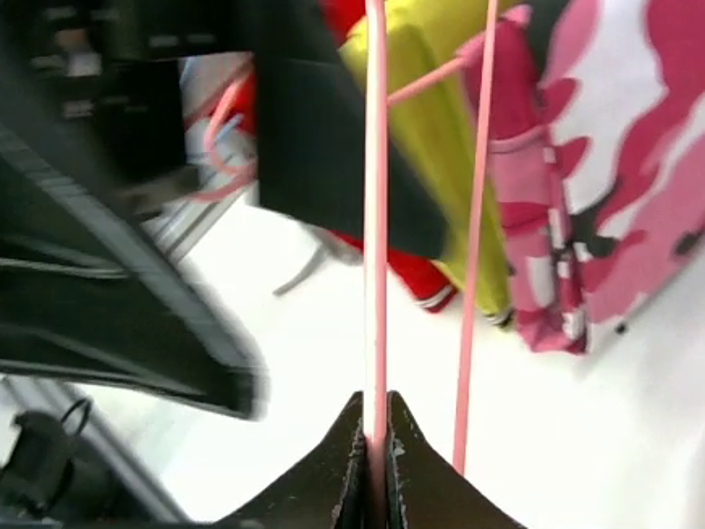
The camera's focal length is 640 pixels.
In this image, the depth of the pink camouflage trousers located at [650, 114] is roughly 0.351 meters.
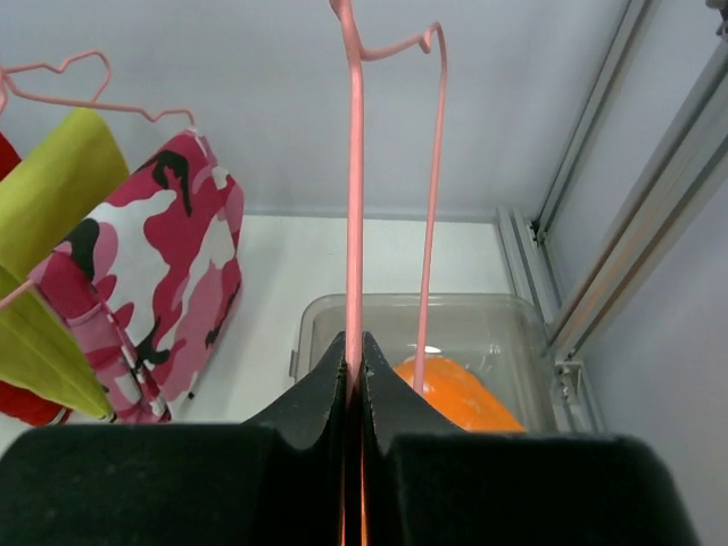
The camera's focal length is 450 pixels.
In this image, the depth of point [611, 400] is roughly 0.562 meters.
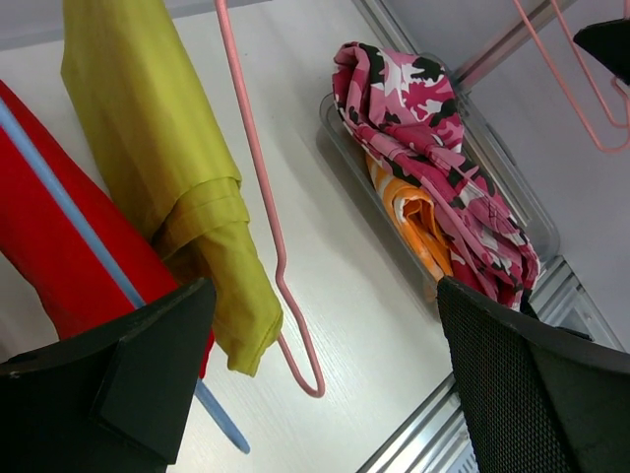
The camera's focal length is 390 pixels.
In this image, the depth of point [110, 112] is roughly 0.310 meters.
